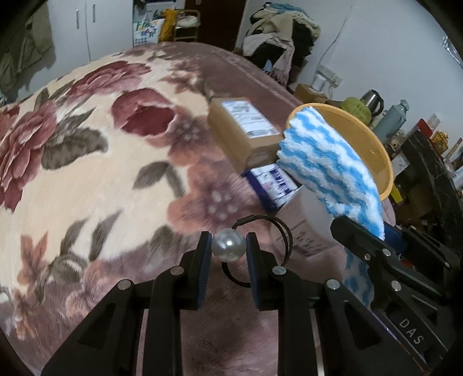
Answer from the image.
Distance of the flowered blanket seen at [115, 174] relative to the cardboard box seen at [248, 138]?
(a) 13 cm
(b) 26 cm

(b) 26 cm

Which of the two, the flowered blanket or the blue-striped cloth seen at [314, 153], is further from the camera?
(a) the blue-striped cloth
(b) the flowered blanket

(b) the flowered blanket

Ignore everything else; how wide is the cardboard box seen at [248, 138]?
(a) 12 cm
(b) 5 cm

(a) 12 cm

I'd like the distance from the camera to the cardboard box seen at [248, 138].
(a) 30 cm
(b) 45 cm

(a) 30 cm

